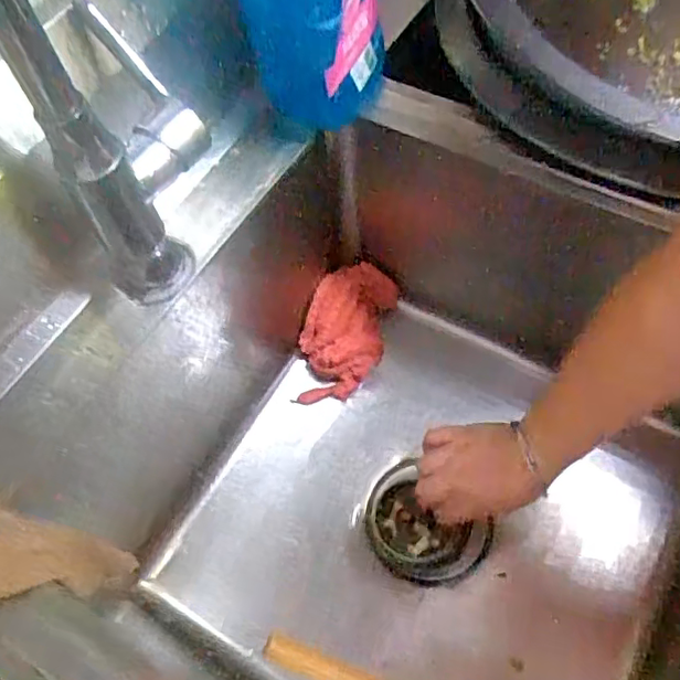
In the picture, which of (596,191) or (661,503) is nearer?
(596,191)

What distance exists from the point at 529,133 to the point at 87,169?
1.013 ft

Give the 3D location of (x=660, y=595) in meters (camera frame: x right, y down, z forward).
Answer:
(0.277, 0.220, 0.560)

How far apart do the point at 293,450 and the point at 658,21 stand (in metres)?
0.54

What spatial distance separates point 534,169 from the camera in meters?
0.49

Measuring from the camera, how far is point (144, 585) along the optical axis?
582 millimetres

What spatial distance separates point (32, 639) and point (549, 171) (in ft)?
1.48

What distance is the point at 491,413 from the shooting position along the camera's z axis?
0.65 meters

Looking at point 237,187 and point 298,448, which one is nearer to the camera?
point 237,187

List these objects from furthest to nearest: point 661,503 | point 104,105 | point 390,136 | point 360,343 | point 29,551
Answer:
1. point 360,343
2. point 661,503
3. point 390,136
4. point 104,105
5. point 29,551

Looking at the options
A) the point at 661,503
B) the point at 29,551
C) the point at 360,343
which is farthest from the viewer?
the point at 360,343

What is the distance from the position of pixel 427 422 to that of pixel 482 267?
0.16 m

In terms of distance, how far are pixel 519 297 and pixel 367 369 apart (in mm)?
170

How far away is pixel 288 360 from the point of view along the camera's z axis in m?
0.69

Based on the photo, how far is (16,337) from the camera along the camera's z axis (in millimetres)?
434

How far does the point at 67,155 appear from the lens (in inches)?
13.89

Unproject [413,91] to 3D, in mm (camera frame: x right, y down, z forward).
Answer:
(60, -204, 531)

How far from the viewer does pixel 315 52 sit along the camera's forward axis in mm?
468

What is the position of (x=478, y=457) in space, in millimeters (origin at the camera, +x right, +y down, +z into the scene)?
(110, 93, 515)

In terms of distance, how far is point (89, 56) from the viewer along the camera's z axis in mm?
412

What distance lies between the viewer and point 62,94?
333mm

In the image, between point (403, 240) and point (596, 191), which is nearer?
point (596, 191)

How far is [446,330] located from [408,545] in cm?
23.2
